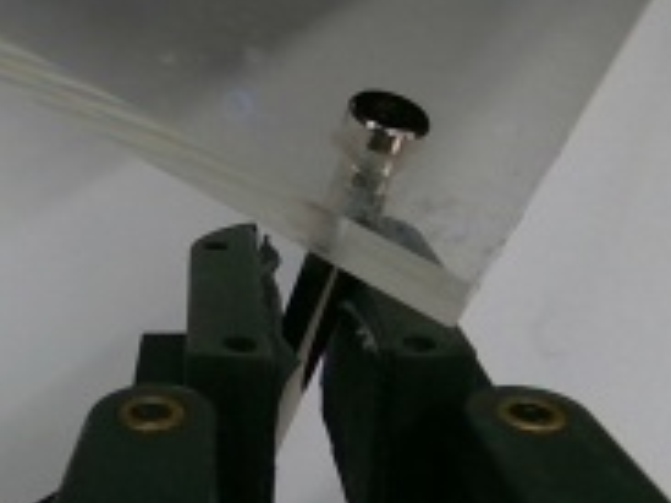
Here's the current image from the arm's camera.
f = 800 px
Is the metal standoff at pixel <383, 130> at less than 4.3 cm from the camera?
no
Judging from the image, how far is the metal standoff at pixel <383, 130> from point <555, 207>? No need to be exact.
roughly 11 cm
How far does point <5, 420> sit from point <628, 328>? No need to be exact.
roughly 13 cm
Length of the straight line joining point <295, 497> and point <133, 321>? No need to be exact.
roughly 5 cm
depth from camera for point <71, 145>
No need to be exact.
roughly 18 cm
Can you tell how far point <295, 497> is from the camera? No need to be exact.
roughly 14 cm
